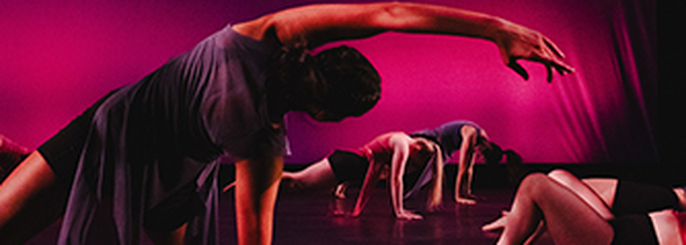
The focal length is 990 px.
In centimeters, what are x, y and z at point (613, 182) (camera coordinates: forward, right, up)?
(376, 97, -22)

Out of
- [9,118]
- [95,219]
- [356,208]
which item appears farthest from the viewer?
[9,118]

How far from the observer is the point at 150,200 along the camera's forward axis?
79.4 inches

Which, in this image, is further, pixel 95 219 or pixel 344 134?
pixel 344 134

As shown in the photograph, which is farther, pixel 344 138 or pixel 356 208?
pixel 344 138

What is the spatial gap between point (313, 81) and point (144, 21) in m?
6.84

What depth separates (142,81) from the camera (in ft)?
6.55

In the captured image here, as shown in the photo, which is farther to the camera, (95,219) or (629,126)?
(629,126)

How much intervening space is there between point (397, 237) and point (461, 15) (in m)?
3.08

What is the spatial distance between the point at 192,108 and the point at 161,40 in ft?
21.8

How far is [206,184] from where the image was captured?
7.25 feet

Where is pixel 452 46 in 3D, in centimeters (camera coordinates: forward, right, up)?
(915, 97, 68)

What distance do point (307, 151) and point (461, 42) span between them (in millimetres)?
1735

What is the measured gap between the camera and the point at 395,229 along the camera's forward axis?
5285 millimetres

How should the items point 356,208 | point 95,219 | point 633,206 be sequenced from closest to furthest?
point 95,219 → point 633,206 → point 356,208

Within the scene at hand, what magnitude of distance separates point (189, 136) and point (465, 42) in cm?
735

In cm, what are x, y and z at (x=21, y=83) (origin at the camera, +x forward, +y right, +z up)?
(815, -273, 34)

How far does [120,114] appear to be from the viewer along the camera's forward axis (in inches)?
77.4

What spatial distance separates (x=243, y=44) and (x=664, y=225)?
6.03 feet

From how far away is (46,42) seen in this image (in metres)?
8.21

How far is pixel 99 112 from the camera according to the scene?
6.45 feet

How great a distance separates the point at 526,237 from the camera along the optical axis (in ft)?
11.1

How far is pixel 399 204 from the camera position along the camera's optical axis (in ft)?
19.8
